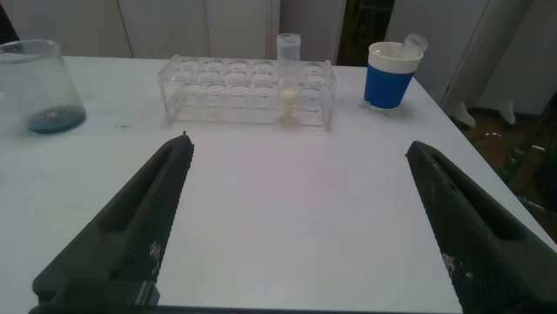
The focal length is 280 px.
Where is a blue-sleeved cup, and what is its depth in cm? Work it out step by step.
Location: (393, 64)
Opposite edges: (390, 109), (396, 43)
Span in pixels = sqrt((396 - 390)^2 + (109 - 43)^2) = 66 px
Physical span: about 10.2 cm
Depth = focal length * physical span / span in pixels = 280 * 10.2 / 66 = 43.3 cm
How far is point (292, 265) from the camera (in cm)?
25.0
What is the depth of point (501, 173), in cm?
103.0
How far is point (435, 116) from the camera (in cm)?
45.5
